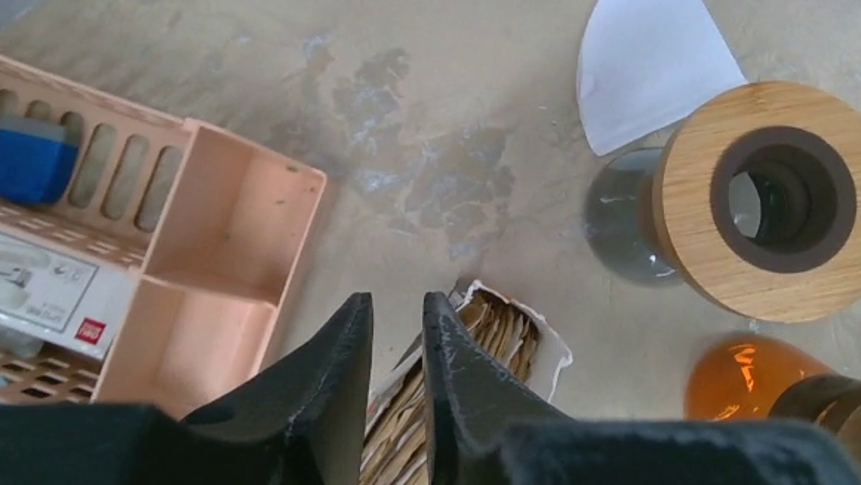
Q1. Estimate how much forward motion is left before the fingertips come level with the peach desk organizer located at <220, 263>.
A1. 14.2 centimetres

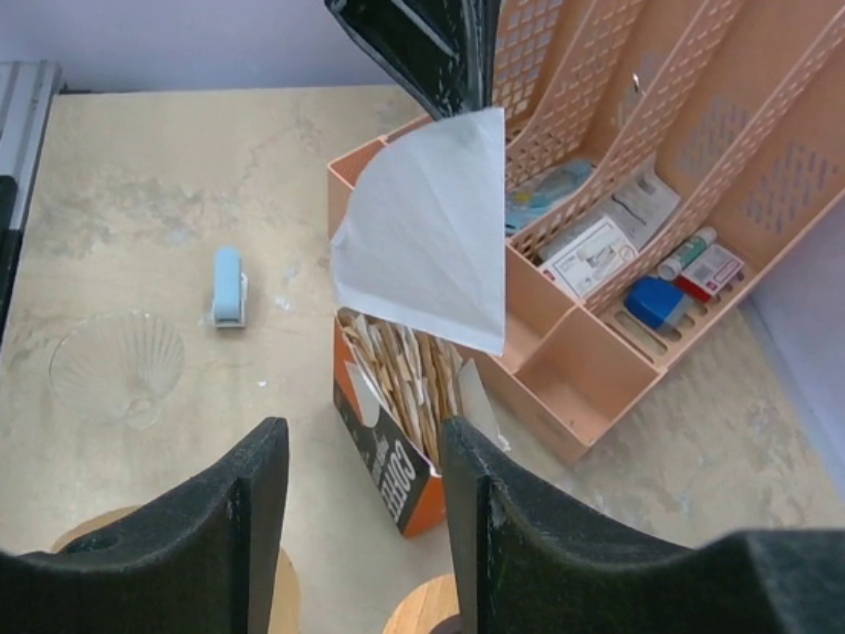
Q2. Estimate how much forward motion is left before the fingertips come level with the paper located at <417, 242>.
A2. 14.7 centimetres

